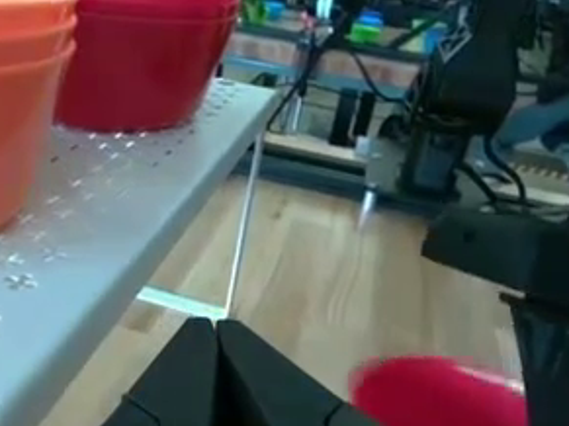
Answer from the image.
Which one is closer to the lens, the spot at (x=40, y=356) or the spot at (x=255, y=241), in this image?
The spot at (x=40, y=356).

How far is the spot at (x=38, y=393) from me, looking through this camera (mm)?
Approximately 112 millimeters.

what's the real distance the spot at (x=255, y=241) to the spot at (x=40, y=356)
I need it in mm.
Approximately 448 millimeters.

Note to self: check how much farther the spot at (x=116, y=227) is from the camera than the spot at (x=24, y=317). I need it in mm.
Approximately 51 millimeters.

whether the spot at (x=257, y=208) is farther from the viewer than the spot at (x=59, y=327)
(yes/no)
Yes.

